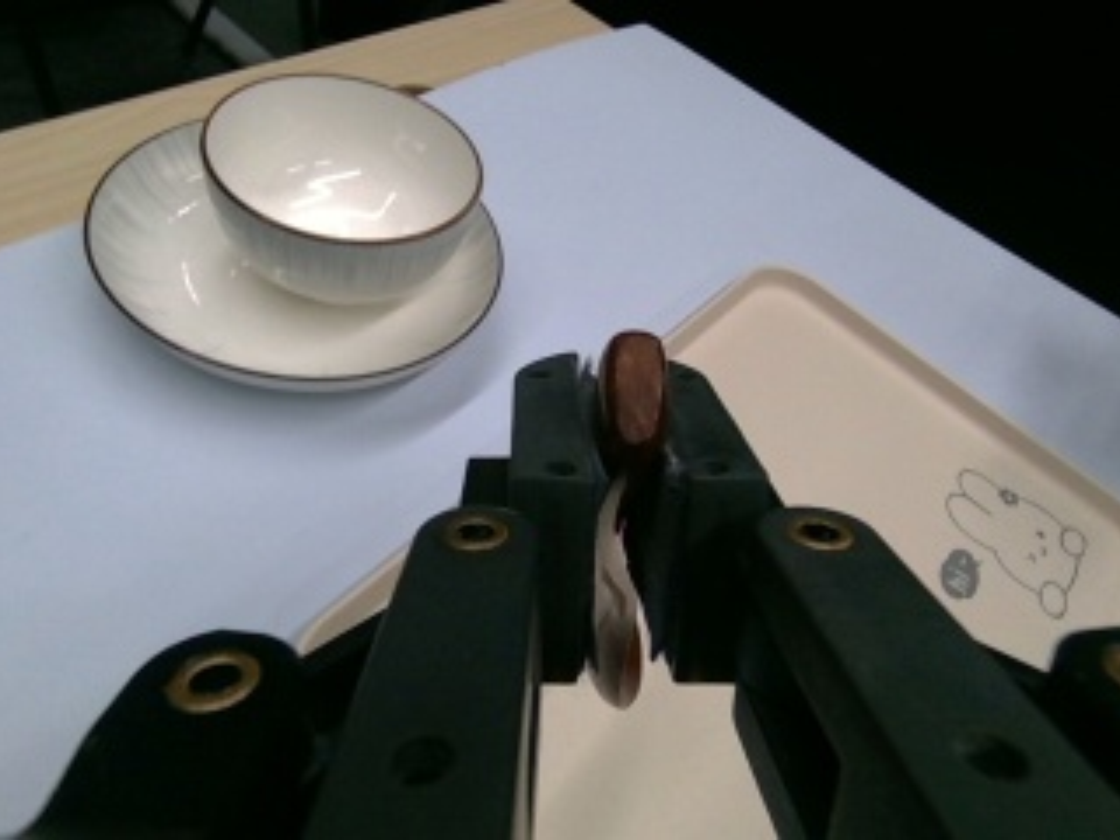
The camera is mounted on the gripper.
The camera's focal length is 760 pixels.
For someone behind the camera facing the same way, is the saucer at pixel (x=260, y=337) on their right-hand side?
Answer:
No.
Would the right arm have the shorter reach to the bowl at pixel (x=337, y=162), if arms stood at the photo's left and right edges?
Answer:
No.
